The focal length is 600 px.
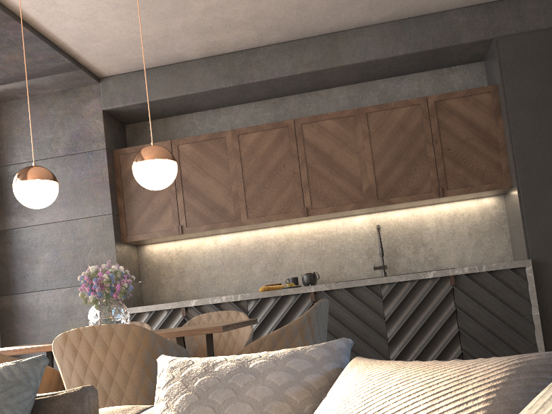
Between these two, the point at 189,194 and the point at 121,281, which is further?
the point at 189,194

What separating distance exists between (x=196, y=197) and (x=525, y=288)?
9.26 ft

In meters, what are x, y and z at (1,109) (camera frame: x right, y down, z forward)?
(-2.57, -0.91, 5.64)

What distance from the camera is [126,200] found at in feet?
17.9

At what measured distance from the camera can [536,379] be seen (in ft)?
3.17

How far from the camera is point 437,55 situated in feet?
16.9

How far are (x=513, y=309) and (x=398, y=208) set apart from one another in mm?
1308

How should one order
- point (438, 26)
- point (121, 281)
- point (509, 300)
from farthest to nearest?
point (438, 26) > point (509, 300) > point (121, 281)

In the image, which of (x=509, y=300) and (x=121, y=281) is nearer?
(x=121, y=281)

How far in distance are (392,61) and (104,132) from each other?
2601 mm

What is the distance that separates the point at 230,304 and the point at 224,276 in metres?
0.65

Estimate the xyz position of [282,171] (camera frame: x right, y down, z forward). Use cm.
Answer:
(5, -31, 524)

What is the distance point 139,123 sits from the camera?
19.4 ft

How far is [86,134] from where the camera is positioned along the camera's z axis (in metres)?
5.45

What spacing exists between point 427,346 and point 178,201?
8.11 feet

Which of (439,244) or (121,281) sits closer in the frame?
(121,281)

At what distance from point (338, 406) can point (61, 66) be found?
183 inches

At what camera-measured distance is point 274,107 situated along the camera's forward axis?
18.7 ft

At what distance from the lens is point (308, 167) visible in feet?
17.1

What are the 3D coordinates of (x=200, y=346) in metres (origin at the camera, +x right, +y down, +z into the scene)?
(-0.48, 0.89, 3.75)

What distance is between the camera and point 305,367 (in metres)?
1.36

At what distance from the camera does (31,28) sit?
4.46 meters

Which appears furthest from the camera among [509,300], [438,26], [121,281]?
[438,26]
